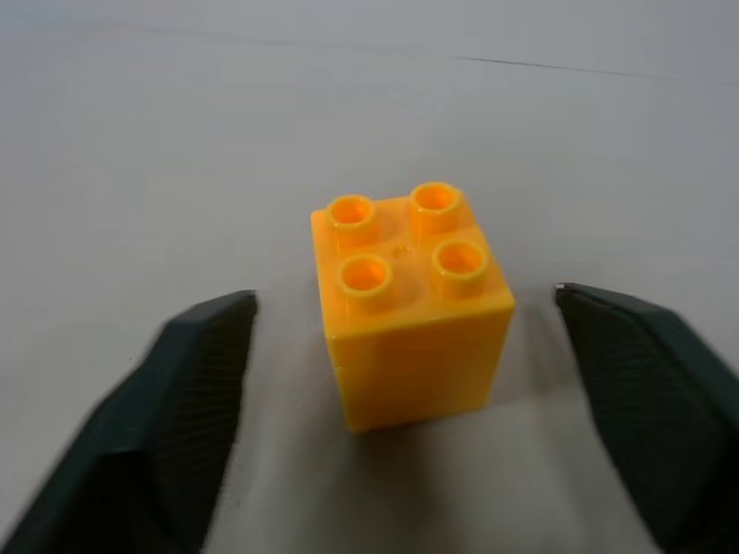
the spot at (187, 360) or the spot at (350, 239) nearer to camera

spot at (187, 360)

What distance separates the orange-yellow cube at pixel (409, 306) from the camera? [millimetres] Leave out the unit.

79

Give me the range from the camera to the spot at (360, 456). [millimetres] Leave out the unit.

96

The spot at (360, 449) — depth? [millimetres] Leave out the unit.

96

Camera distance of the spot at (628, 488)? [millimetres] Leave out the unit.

72

